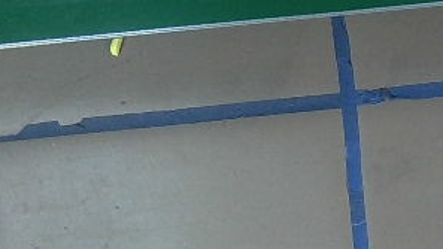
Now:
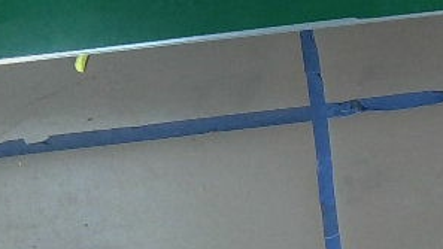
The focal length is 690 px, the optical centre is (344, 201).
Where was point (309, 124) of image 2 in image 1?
[339, 111]
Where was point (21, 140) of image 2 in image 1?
[55, 122]
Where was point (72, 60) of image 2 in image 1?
[107, 43]
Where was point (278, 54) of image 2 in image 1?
[309, 40]
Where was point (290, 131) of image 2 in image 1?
[319, 118]
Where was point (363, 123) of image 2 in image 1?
[392, 111]
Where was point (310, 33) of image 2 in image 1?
[342, 20]
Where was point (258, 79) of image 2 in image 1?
[290, 66]
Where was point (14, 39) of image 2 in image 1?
[57, 18]
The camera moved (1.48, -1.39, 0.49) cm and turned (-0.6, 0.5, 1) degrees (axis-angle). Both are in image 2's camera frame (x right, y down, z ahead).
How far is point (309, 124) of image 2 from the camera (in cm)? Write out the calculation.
Same point in image 1: (339, 111)
Lens distortion: small
With the camera's turn undone = (339, 111) rotated by (0.6, -0.5, -1) degrees = (331, 104)
Parallax in x = 331 - 309 = 22 px
Pixels from centre = 331 - 344 = -13 px
Depth = (focal length · move right - pixels from centre · move ahead) / parallax = (690 · 1.48 - (-13) · 0.49) / 22 = (1021.2 - (-6.37)) / 22 = 1027.57 / 22 = 46.7 cm
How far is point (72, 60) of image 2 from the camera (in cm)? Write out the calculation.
Same point in image 1: (107, 43)
Lens distortion: small
With the camera's turn undone = (107, 43) rotated by (0.6, -0.5, -1) degrees = (97, 39)
Parallax in x = 97 - 72 = 25 px
Pixels from centre = 97 - 344 = -247 px
Depth = (focal length · move right - pixels from centre · move ahead) / parallax = (690 · 1.48 - (-247) · 0.49) / 25 = (1021.2 - (-121.03)) / 25 = 1142.23 / 25 = 45.7 cm
